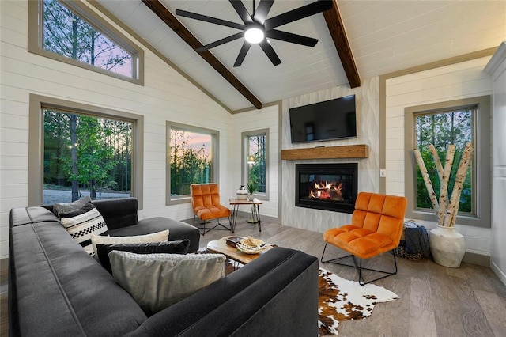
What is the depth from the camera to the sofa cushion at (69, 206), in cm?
211.9
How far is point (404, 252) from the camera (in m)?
3.002
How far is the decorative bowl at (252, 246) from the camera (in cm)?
211.9
